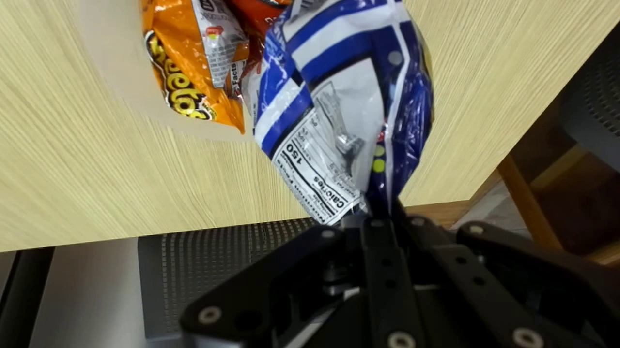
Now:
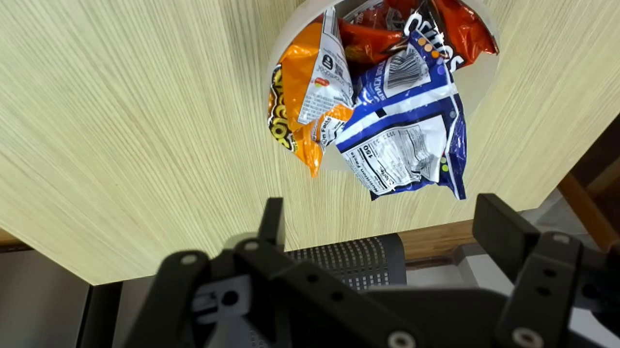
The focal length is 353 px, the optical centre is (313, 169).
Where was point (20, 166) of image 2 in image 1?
out of view
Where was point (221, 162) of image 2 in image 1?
[98, 122]
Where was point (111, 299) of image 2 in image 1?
[40, 268]
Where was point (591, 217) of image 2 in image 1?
[531, 213]
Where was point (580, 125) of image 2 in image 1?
[508, 115]
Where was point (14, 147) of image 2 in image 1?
out of view
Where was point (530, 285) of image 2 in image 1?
on the gripper
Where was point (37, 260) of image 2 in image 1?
out of view
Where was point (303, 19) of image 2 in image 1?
out of view
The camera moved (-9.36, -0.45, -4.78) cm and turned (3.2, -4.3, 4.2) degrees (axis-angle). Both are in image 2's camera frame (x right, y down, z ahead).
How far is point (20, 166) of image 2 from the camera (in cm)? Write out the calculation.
In image 1: out of view, so can't triangulate
Depth by eye ≈ 41.4 cm
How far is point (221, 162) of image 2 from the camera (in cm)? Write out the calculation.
In image 1: (98, 122)
Lens distortion: small
With the camera's turn undone = (98, 122) rotated by (-3.2, 4.3, -4.2) degrees = (132, 158)
Parallax in x = 132 - 221 = -89 px
Pixels from centre = 132 - 313 = -181 px
Depth = (focal length × move right - pixels from centre × move ahead) / parallax = (353 × (-9.36) - (-181) × (-4.78)) / (-89) = (-3304.08 - 865.18) / (-89) = -4169.26 / (-89) = 46.8 cm
